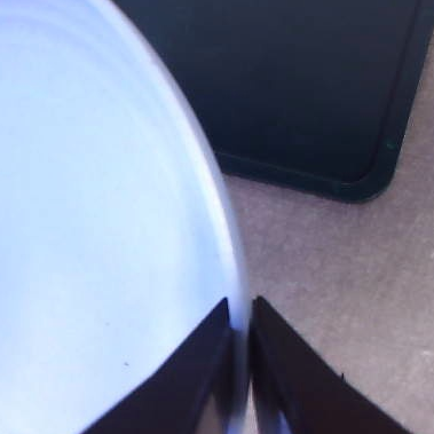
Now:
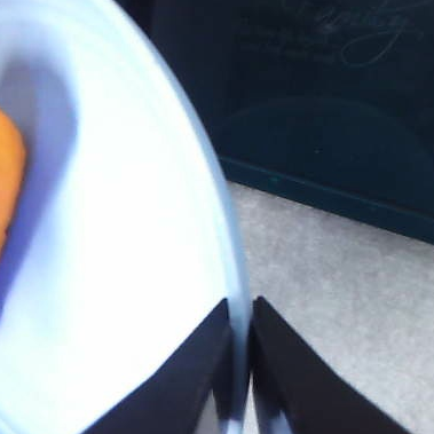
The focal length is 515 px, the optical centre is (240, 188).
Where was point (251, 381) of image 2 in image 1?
on the gripper
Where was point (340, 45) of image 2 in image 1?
[224, 61]
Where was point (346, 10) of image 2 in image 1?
[229, 40]
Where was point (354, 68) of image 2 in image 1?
[233, 76]
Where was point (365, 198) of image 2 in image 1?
[237, 159]
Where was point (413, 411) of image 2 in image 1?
hidden
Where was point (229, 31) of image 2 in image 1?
hidden
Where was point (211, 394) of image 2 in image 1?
on the gripper
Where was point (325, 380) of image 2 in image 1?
on the gripper
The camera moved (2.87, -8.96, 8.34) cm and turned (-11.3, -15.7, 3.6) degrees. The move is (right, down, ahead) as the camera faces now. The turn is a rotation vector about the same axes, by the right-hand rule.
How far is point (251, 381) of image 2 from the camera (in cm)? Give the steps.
Same point in image 1: it moves with the camera, so can't triangulate
Depth: about 10.3 cm
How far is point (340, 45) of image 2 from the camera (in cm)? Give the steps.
Same point in image 1: (224, 61)
Lens distortion: small
With the camera's turn undone = (224, 61) rotated by (11.3, 15.7, -3.6) degrees = (360, -63)
Shift in y = -63 - 45 = -108 px
Pixels from centre = -63 - 188 = -251 px
Depth = (focal length * move down - pixels from centre * move ahead) / shift = (515 * (-8.96) - (-251) * 8.34) / (-108) = (-4614.4 - (-2093.34)) / (-108) = -2521.06 / (-108) = 23.3 cm
